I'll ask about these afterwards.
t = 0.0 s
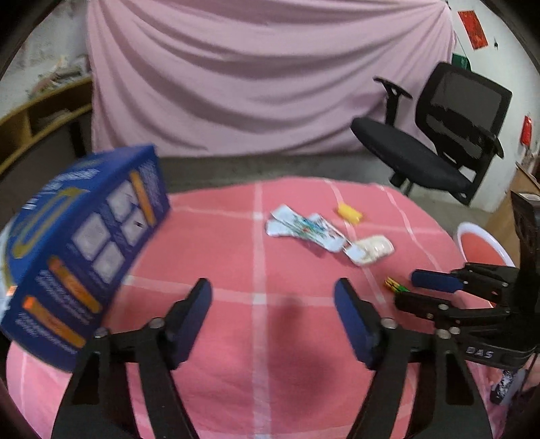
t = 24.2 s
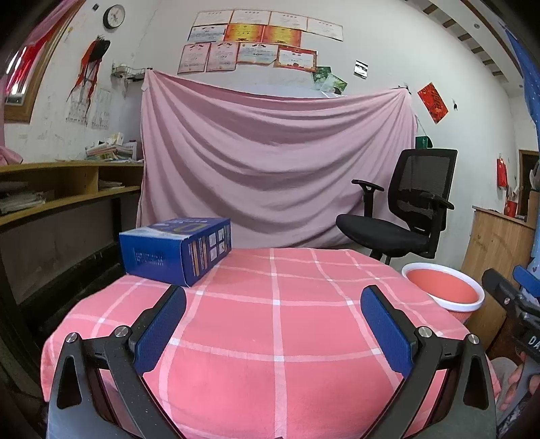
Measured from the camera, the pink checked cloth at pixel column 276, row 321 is 9 inches away.
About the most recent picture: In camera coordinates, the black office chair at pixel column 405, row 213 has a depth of 42 inches.
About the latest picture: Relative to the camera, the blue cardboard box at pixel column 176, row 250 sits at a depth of 10 inches.
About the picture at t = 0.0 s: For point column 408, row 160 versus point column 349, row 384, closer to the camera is point column 349, row 384.
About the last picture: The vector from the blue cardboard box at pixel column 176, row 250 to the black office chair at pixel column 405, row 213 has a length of 49 inches.
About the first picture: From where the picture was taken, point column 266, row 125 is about 32 inches away.
